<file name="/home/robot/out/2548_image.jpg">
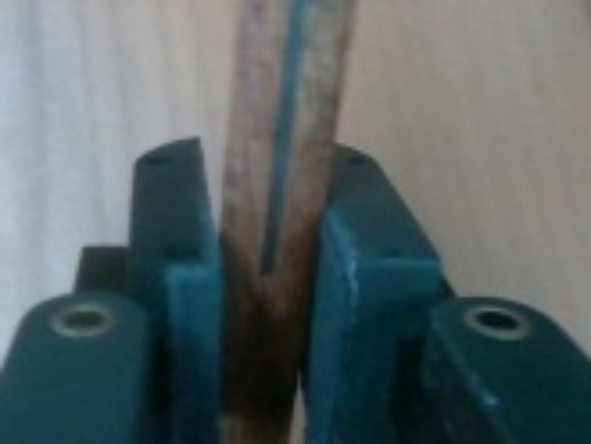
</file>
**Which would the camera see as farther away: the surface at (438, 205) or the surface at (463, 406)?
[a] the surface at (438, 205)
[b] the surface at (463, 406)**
[a]

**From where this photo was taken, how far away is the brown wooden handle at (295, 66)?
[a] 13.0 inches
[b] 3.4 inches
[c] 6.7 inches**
[b]

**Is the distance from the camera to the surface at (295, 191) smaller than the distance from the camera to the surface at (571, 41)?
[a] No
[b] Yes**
[b]

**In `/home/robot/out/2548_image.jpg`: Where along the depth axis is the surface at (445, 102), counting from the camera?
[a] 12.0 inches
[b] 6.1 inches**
[b]

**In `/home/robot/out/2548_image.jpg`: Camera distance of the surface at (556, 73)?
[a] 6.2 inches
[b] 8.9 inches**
[a]

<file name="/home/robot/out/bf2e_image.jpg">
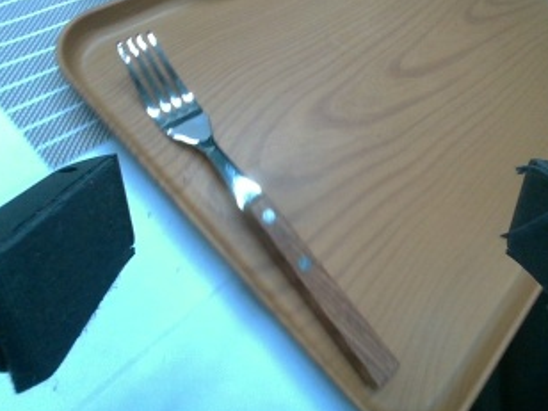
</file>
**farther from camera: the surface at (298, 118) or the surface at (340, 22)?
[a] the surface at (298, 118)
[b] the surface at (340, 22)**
[b]

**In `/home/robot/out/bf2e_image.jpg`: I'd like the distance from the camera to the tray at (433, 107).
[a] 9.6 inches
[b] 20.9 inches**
[a]

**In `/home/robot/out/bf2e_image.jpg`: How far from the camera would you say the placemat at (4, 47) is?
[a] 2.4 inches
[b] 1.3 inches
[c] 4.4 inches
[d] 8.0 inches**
[d]

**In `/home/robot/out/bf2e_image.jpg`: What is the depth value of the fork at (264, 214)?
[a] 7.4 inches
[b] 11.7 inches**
[a]

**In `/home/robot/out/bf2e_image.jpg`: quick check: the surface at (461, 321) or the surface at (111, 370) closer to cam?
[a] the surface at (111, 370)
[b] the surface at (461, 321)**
[a]

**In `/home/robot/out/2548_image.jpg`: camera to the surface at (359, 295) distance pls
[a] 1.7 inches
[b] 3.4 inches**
[b]

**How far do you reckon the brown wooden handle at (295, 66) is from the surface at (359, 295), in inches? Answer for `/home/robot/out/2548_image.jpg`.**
1.0 inches.

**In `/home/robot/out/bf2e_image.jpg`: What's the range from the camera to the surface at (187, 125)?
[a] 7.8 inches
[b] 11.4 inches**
[a]

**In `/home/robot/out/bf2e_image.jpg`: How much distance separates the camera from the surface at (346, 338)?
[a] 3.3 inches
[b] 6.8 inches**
[b]

